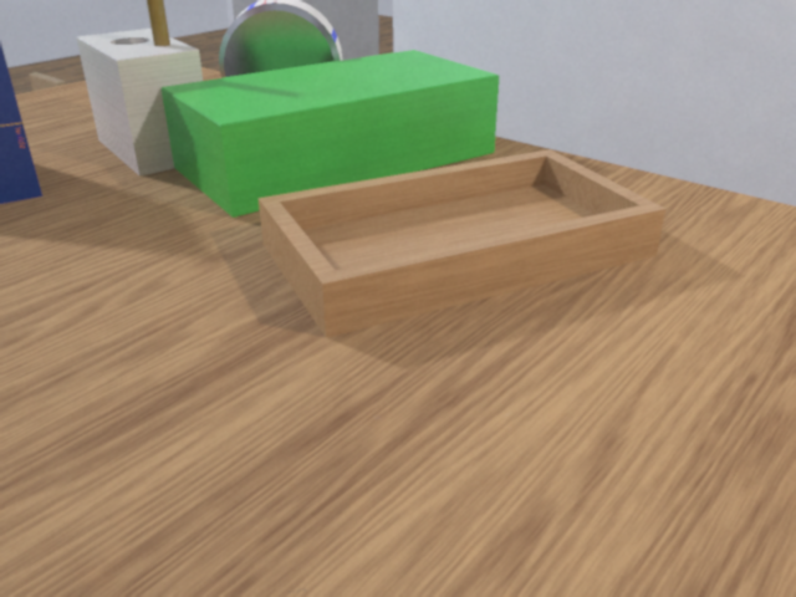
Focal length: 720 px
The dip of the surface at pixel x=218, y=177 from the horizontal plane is 90 deg.
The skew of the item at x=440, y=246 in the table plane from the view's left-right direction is 25 deg.
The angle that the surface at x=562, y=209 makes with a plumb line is 90 deg.
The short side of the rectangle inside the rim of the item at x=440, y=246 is 3.0 inches.
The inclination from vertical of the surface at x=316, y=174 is 0 deg.
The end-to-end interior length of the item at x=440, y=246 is 6.0 inches.
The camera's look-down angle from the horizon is 30 deg.
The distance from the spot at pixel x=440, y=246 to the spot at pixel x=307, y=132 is 4.3 inches.
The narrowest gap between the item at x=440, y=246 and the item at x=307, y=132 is 1.5 inches.
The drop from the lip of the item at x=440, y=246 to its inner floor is 0.7 inches.
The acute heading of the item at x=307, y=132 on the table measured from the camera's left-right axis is 34 deg.
